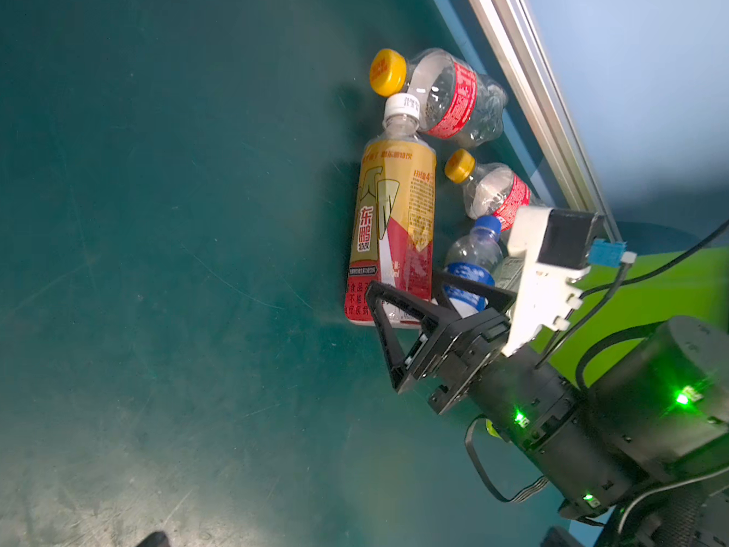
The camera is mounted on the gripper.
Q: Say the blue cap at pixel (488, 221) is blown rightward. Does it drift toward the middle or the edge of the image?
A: The edge.
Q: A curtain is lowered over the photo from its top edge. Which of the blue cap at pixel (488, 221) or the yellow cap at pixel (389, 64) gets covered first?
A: The yellow cap.
